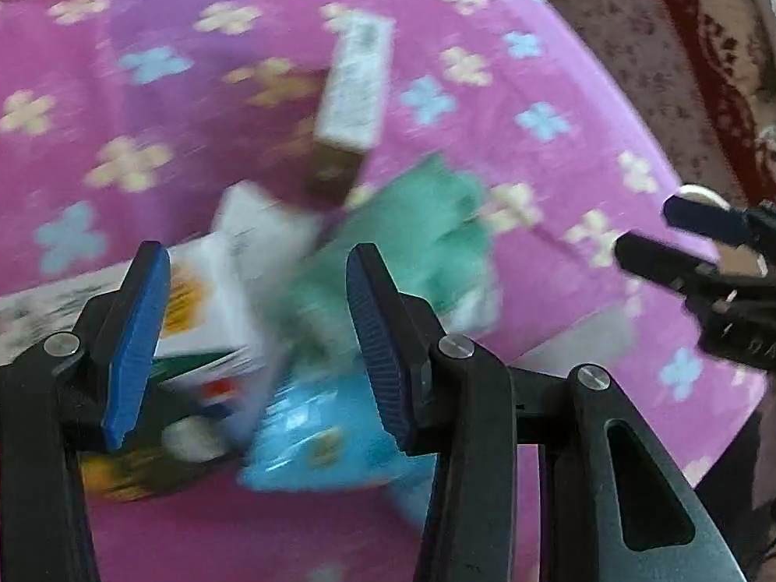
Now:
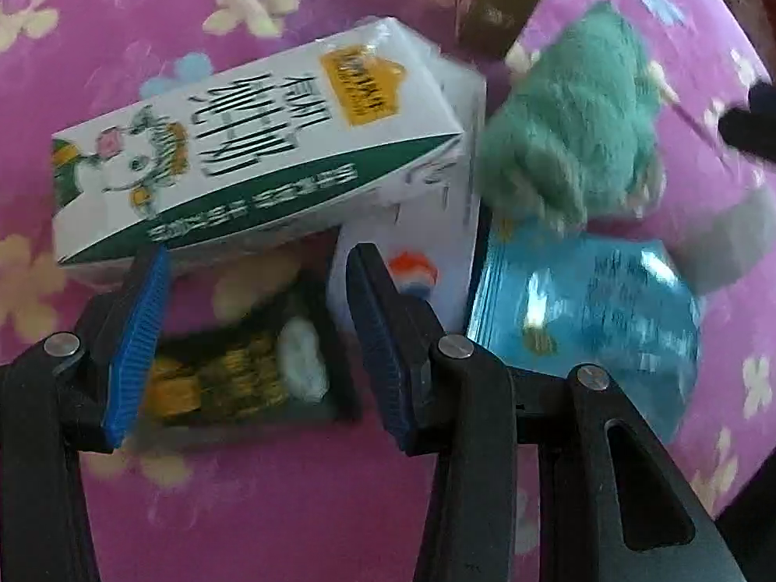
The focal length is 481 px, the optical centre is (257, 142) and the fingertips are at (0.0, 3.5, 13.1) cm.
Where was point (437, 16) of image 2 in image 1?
[289, 166]
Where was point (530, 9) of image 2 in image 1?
[358, 168]
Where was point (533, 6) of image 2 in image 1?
[365, 161]
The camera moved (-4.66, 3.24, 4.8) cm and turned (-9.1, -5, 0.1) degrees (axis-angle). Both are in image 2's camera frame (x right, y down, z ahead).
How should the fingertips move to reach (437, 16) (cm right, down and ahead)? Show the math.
Same point in image 1: (289, 166)
Lens distortion: too large to triangulate
Depth ≈ 21.7 cm
Right of the camera ≈ 8.8 cm
Down from the camera ≈ -6.1 cm
From the fingertips = (right, down, depth) - fingertips = (8.8, -6.1, 21.7) - (0.0, 3.5, 13.1) = (8.8, -9.6, 8.6) cm
Between the fingers? no
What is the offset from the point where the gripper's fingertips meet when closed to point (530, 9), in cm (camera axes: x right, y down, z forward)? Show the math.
Same point in image 1: (358, 168)
Lens distortion: too large to triangulate
Depth ≈ 17.5 cm
Right of the camera ≈ 11.6 cm
Down from the camera ≈ -5.6 cm
From the fingertips = (right, down, depth) - fingertips = (11.6, -5.6, 17.5) - (0.0, 3.5, 13.1) = (11.6, -9.1, 4.4) cm
Between the fingers? no
